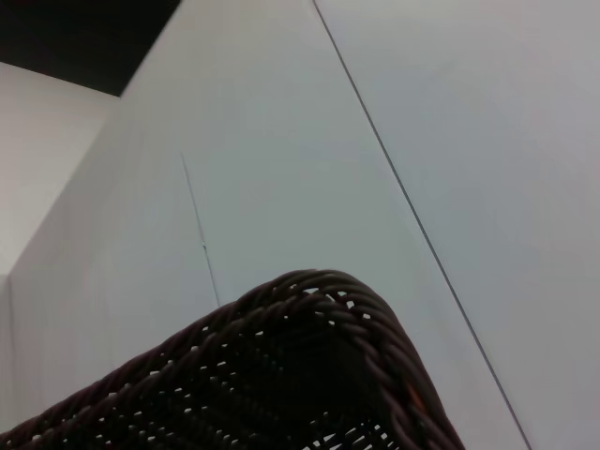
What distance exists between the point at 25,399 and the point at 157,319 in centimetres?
60.1

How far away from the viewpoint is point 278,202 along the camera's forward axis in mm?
843

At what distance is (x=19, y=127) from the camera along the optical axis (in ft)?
6.731

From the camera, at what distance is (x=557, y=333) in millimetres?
531

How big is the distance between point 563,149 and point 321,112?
360mm

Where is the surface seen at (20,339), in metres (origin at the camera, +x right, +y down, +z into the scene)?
(-0.750, 0.298, 1.503)

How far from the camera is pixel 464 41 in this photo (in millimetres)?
655

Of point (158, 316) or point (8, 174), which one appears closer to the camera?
point (158, 316)

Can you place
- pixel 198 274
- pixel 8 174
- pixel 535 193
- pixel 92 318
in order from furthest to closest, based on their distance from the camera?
pixel 8 174 > pixel 92 318 > pixel 198 274 > pixel 535 193

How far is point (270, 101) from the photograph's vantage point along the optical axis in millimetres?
904

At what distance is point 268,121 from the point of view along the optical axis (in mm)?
897

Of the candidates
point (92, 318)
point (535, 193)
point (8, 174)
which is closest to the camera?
point (535, 193)

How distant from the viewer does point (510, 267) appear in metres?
0.570

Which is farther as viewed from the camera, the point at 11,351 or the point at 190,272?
the point at 11,351

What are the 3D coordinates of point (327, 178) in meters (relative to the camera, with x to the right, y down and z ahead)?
(0.029, -0.066, 0.778)

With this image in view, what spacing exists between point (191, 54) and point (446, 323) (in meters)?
0.769

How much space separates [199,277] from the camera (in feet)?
3.146

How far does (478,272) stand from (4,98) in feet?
6.694

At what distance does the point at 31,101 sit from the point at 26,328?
3.473 ft

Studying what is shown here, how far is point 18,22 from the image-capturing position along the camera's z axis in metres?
2.139

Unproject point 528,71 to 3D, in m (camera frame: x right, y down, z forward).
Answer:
(0.227, -0.158, 0.585)

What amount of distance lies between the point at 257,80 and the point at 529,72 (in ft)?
1.569
